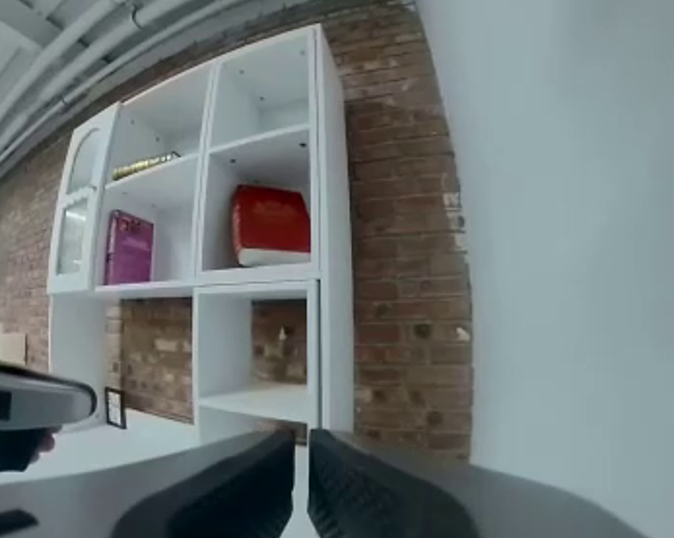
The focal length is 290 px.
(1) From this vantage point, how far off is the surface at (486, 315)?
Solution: ~23.9 in.
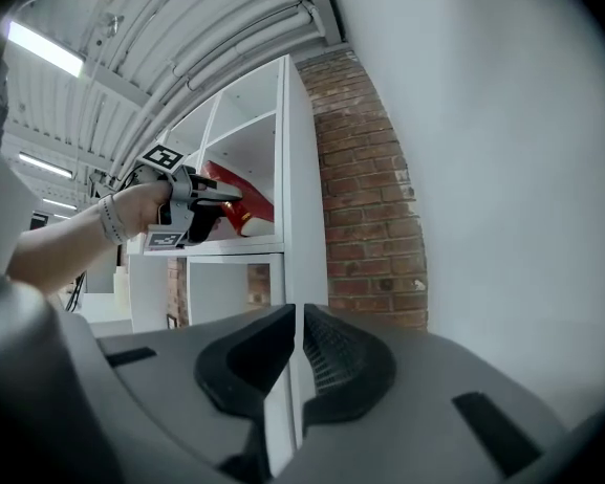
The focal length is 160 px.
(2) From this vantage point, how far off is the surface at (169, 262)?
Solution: ~36.1 in.
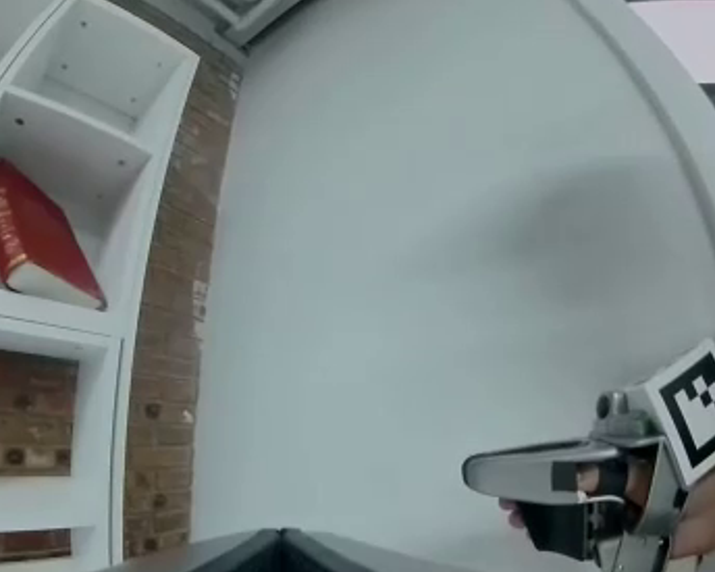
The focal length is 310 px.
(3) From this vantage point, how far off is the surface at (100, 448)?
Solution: ~10.9 in.
